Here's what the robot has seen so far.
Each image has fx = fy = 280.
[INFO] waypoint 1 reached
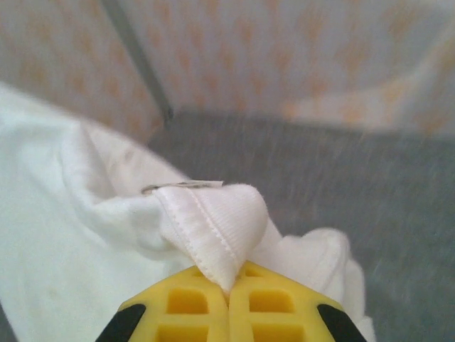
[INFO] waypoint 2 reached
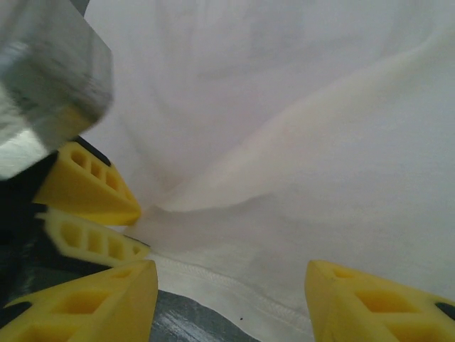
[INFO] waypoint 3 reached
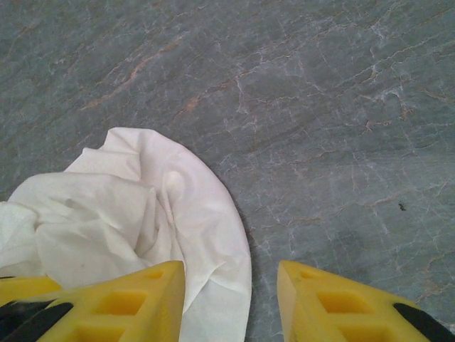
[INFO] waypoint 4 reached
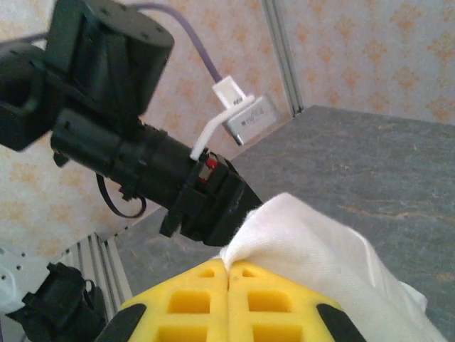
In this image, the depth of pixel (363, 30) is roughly 620mm.
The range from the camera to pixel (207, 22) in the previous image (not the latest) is 354mm.
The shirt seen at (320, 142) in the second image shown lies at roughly 166mm from the camera.
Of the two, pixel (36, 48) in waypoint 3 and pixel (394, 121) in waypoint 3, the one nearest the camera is pixel (394, 121) in waypoint 3.
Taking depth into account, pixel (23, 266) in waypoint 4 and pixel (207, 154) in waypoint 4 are 327mm apart.
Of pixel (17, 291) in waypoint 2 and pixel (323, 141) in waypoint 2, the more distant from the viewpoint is pixel (323, 141) in waypoint 2.
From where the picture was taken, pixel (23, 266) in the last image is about 367mm away.
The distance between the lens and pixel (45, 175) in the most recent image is 638mm.
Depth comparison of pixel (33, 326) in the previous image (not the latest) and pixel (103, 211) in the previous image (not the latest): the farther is pixel (103, 211) in the previous image (not the latest).
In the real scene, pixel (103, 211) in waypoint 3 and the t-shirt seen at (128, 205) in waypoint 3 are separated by 23mm, point to point.
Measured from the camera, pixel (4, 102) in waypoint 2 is 62mm away.
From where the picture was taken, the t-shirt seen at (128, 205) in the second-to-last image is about 264mm away.
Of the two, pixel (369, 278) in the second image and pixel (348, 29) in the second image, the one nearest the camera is pixel (369, 278) in the second image.
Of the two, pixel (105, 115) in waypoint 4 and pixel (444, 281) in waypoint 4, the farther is pixel (444, 281) in waypoint 4.
